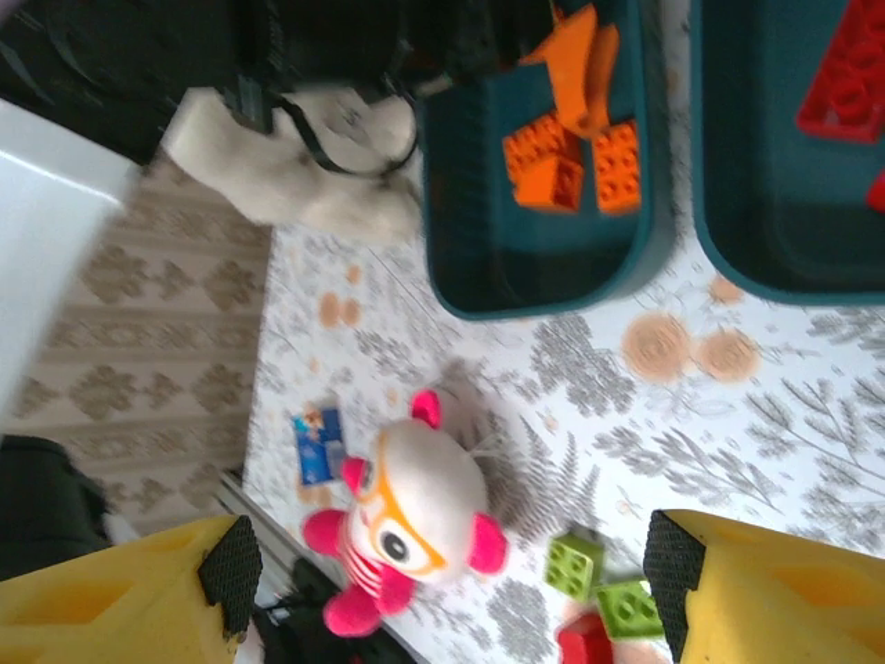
(1) How deep is the red lego at pixel x=585, y=643 relative to the fingertips, in the gripper's pointing direction (mm)?
Solution: 147 mm.
(2) Compute the depth of the pink doll at pixel x=416, y=526 in camera coordinates. (in mm)
Solution: 365 mm.
(3) How far is the pink doll at pixel x=416, y=526 displaced sideways from the gripper fingers (mm)?
Solution: 20 mm to the left.
(4) From the wrist camera view, how far is the lime green brick at pixel x=575, y=559 from the fingertips (mm)?
Solution: 284 mm.
(5) What side-to-side motion aligns the claw with the red lego at pixel x=585, y=643 (mm)?
Solution: 85 mm to the right.
